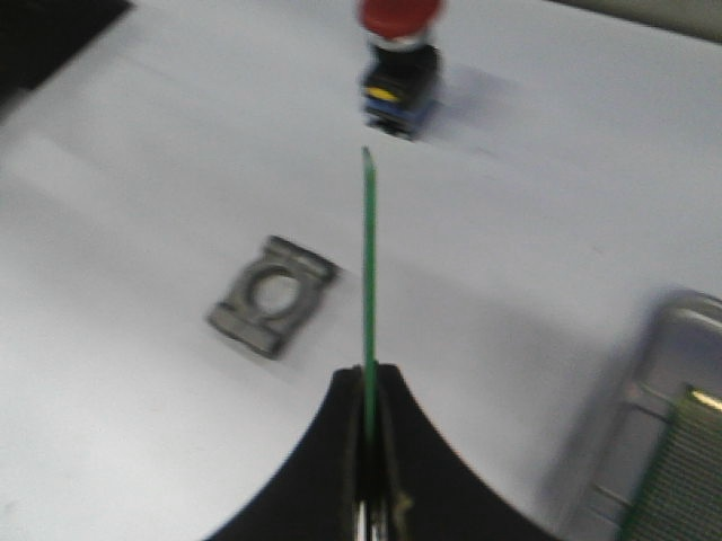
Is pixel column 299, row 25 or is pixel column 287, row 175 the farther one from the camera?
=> pixel column 299, row 25
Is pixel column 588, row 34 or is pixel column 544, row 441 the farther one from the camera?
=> pixel column 588, row 34
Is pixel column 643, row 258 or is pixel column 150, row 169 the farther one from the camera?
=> pixel column 150, row 169
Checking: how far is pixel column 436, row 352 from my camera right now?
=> 24.6 cm
